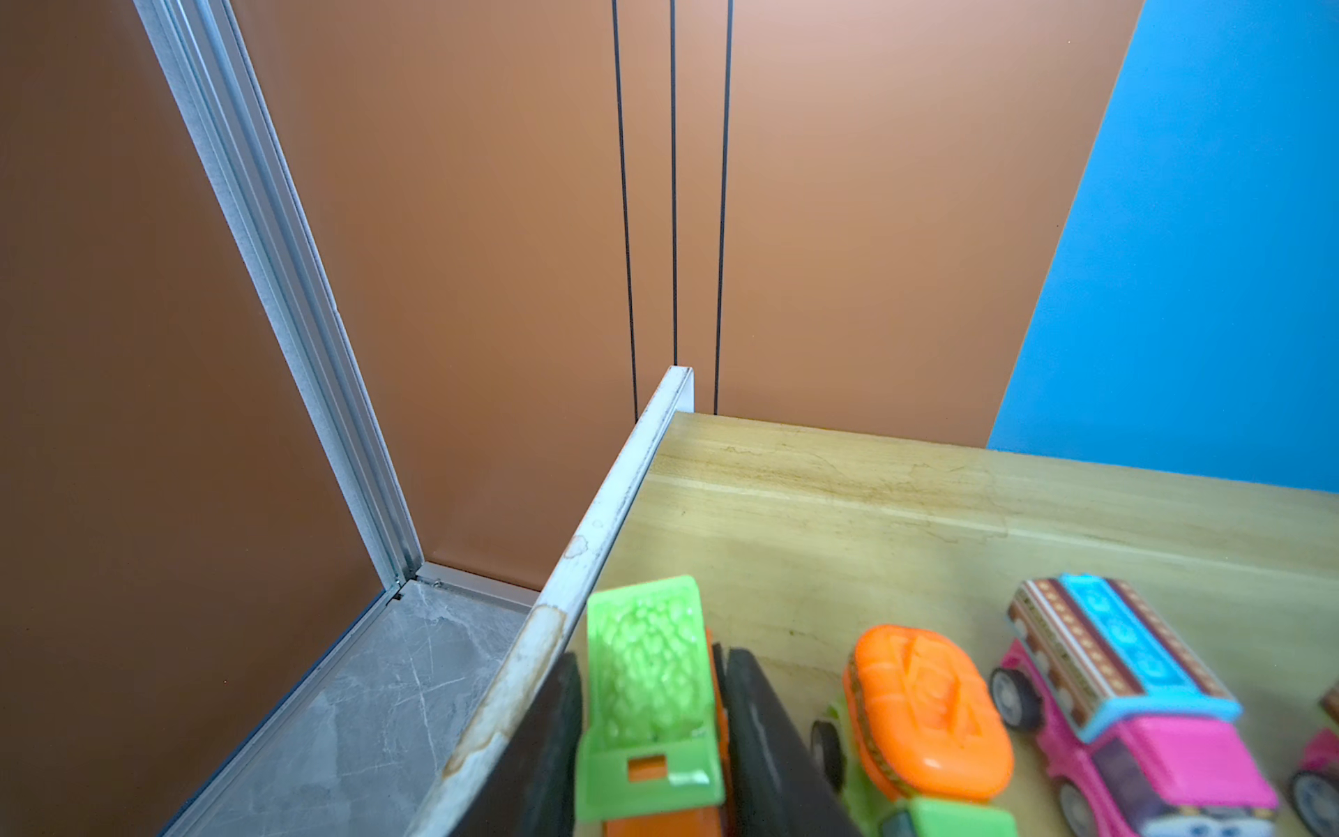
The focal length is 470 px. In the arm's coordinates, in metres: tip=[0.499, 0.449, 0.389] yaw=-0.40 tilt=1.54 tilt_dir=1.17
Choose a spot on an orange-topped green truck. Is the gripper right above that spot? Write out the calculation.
Orange-topped green truck: at (913, 754)
Where the gripper would land: (647, 672)
Gap right in the image ≈ 0.047 m
Gap up in the image ≈ -0.014 m
Image right, in the arm's axes = (cos(yaw), sin(yaw)) = (cos(-0.40), sin(-0.40)) = (0.921, -0.389)
Image up, in the arm's axes = (-sin(yaw), cos(yaw)) = (0.389, 0.921)
Move = gap right × image right + gap up × image up = 0.047 × (0.921, -0.389) + (-0.014) × (0.389, 0.921) = (0.038, -0.031) m
New position = tip + move = (0.499, 0.449) + (0.038, -0.031) = (0.537, 0.418) m
Distance to move = √(0.038² + (-0.031)²) = 0.049 m
Lined up (within 0.02 m)? 0.049 ≥ 0.02, so no
